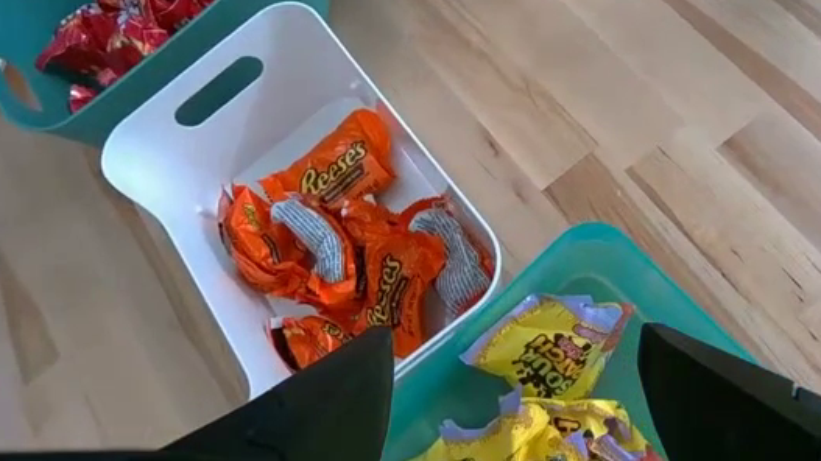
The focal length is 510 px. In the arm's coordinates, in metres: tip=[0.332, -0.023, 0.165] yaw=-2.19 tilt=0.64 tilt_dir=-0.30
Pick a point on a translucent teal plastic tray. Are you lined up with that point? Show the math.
Translucent teal plastic tray: pixel (595, 265)
Spot straight below the gripper: (564, 368)
Gap right in the picture: about 0.017 m
Gap up in the picture: about 0.053 m
Picture right, in the arm's axes = (cos(yaw), sin(yaw)) = (cos(-2.19), sin(-2.19)) = (-0.580, -0.814)
Picture up, in the arm's axes = (-sin(yaw), cos(yaw)) = (0.814, -0.580)
Move = gap right * picture right + gap up * picture up = 0.017 * (-0.580, -0.814) + 0.053 * (0.814, -0.580) = (0.033, -0.045) m
New position = tip + move = (0.332, -0.023) + (0.033, -0.045) = (0.365, -0.068) m
Distance to move = sqrt(0.033^2 + (-0.045)^2) = 0.056 m
Lined up (within 0.02 m)? 0.056 >= 0.02, so no
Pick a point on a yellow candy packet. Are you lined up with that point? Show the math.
Yellow candy packet: pixel (547, 349)
Spot straight below the gripper: (564, 368)
Gap right in the picture: about -0.007 m
Gap up in the picture: about 0.008 m
Picture right, in the arm's axes = (cos(yaw), sin(yaw)) = (cos(-2.19), sin(-2.19)) = (-0.580, -0.814)
Picture up, in the arm's axes = (-sin(yaw), cos(yaw)) = (0.814, -0.580)
Move = gap right * picture right + gap up * picture up = -0.007 * (-0.580, -0.814) + 0.008 * (0.814, -0.580) = (0.011, 0.001) m
New position = tip + move = (0.332, -0.023) + (0.011, 0.001) = (0.343, -0.022) m
Distance to move = sqrt(0.011^2 + 0.001^2) = 0.011 m
Lined up (within 0.02 m)? 0.011 < 0.02, so yes
